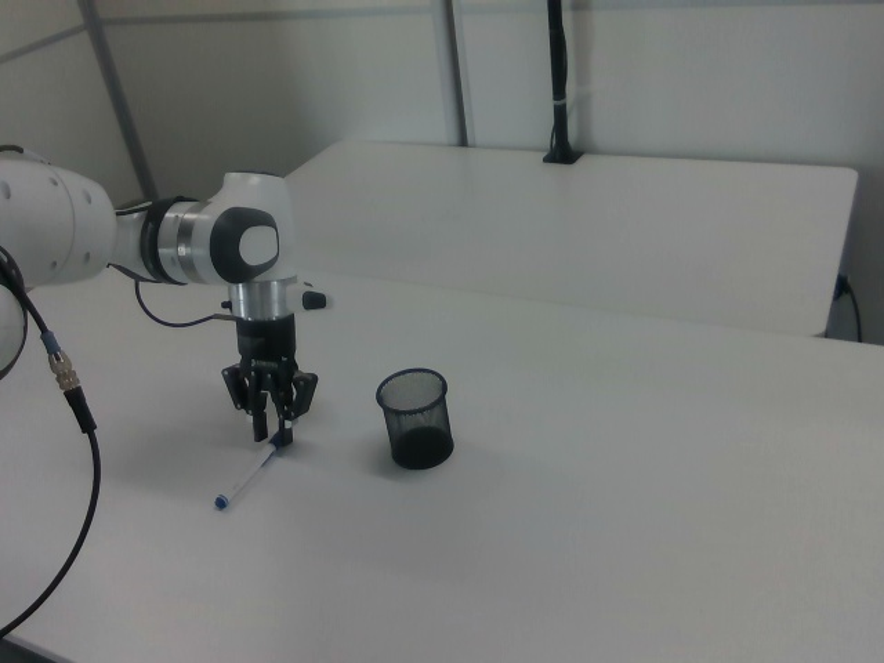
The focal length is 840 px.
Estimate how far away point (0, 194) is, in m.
0.668
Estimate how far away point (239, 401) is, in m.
1.128
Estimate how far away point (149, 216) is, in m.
0.973
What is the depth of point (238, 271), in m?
0.960
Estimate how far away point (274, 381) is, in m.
1.088
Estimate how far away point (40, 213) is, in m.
0.695
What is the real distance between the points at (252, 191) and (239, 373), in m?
0.260
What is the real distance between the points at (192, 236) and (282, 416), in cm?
28.0
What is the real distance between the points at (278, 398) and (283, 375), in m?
0.032
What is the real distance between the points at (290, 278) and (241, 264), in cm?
11.4
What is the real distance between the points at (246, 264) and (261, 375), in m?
0.195
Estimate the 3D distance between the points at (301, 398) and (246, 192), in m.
0.271
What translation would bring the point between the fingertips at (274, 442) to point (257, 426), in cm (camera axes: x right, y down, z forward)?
-2.1, -2.3, -0.6
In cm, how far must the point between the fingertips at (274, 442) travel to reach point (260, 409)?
4.9
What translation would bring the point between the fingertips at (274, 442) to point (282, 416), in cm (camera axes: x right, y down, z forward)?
1.7, -3.9, -3.3
